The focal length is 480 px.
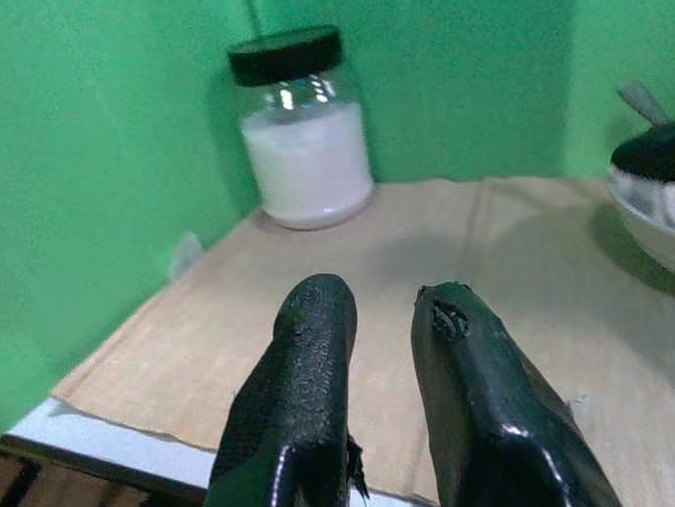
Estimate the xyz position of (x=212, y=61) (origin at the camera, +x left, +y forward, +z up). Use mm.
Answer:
(106, 402, 163)

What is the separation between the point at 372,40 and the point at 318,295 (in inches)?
14.79

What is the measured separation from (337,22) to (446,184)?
0.172 m

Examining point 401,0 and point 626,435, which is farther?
point 401,0

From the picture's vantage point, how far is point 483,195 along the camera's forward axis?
1.351ft

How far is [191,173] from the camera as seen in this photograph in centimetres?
39.2

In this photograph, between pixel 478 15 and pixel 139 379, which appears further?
pixel 478 15

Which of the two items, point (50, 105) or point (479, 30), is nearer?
point (50, 105)

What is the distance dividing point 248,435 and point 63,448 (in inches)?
10.76

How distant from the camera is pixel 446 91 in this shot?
40.7 cm

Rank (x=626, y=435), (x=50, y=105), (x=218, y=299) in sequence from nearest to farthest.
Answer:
(x=626, y=435) < (x=50, y=105) < (x=218, y=299)

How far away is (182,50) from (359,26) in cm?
14.8

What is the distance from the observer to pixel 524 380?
6.5 centimetres

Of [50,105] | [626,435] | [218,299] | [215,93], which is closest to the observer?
[626,435]

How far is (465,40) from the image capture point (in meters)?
0.380

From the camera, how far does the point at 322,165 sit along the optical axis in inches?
15.68

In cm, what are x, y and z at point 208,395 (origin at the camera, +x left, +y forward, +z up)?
(7.7, 28.1, -8.5)

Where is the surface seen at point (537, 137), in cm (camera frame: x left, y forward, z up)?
(-17.1, 40.1, 9.9)

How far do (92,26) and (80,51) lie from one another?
0.020 m

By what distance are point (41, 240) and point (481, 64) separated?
1.140 ft

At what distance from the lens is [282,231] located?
0.423 meters

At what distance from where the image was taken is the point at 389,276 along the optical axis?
34.7 cm

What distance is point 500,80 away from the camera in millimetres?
387
